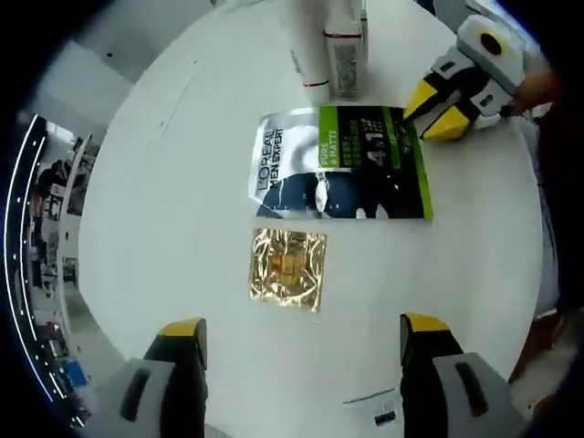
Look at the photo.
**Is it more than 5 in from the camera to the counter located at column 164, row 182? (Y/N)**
Y

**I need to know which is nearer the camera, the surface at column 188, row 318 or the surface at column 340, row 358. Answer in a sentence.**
Checking the surface at column 188, row 318 against the surface at column 340, row 358, the one with less depth is the surface at column 340, row 358.

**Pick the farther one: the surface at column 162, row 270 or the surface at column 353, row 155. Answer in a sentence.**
Of the pair the surface at column 162, row 270 and the surface at column 353, row 155, the one farther out is the surface at column 162, row 270.

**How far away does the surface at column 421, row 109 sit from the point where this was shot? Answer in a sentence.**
The distance from the camera to the surface at column 421, row 109 is 4.8 in.

